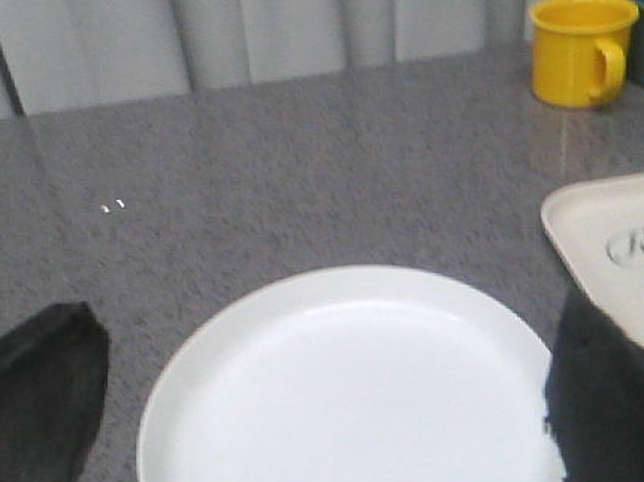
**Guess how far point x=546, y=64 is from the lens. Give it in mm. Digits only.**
553

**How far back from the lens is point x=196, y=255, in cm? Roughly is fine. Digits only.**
46

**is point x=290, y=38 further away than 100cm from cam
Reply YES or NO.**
NO.

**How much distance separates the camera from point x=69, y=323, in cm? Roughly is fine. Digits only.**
10

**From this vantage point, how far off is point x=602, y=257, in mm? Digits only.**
407

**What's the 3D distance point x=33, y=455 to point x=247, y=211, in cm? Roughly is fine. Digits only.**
41

